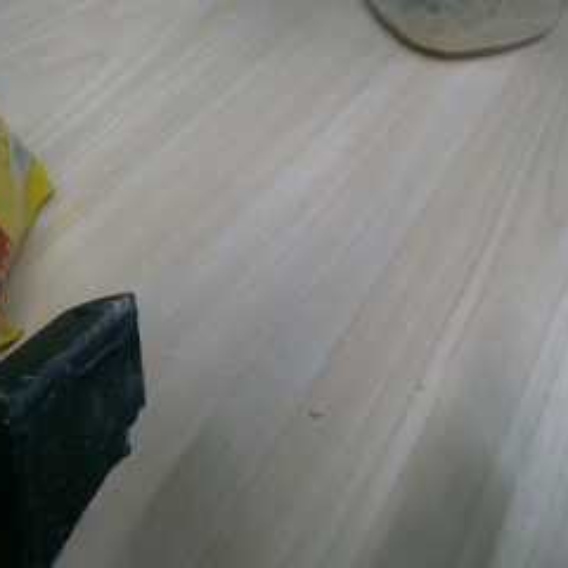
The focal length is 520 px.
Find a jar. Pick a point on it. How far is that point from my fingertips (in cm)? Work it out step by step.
Where the fingertips would meet: pixel (366, 318), depth ≈ 11.4 cm
Jar: pixel (453, 29), depth ≈ 20.6 cm
Forward = object depth − fingertip depth = 20.6 − 11.4 = 9.2 cm
Right of the fingertips ≈ 4.3 cm
Down from the fingertips ≈ -11.0 cm
Total distance = √(forward² + right² + down²) = √(9.2² + 4.3² + (-11.0)²) = 15.0 cm
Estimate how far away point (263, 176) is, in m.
0.159
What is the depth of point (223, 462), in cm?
11.4
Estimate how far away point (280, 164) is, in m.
0.162
